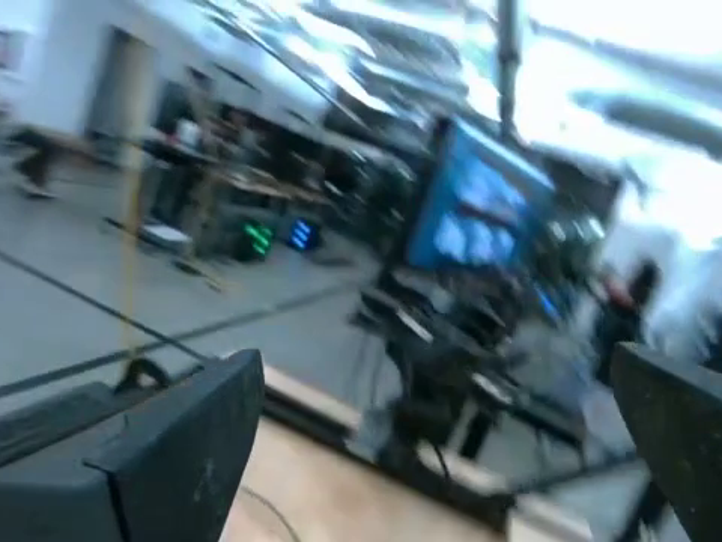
Tell me how far into the scene the spot at pixel 9,342 sits, measured from the camera. -> The depth is 8 ft.
Which object, the spot at pixel 339,270 or the spot at pixel 459,467, has more distance to the camera? -> It's the spot at pixel 339,270.
camera to the spot at pixel 280,181 distance pls -> I'd estimate 17 ft.
Tell me how far into the scene the spot at pixel 122,41 sits, measured from the camera. -> Roughly 15 ft from the viewpoint.
Work out how far the spot at pixel 459,467 is from the spot at pixel 280,181. -> It's about 15 ft.
distance from camera to the spot at pixel 432,166? -> 4 ft from the camera.
Check: the spot at pixel 388,478 nearer than 1 ft to camera? -> no
